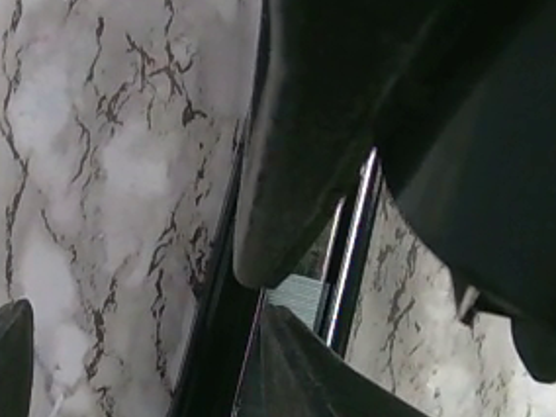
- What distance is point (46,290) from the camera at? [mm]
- ~175 millimeters
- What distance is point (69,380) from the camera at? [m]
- ~0.174 meters
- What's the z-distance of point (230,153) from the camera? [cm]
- ~18.3 centimeters
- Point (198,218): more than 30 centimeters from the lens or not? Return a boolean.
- false
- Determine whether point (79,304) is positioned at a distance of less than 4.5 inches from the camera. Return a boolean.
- false
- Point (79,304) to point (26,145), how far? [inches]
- ~1.6 inches
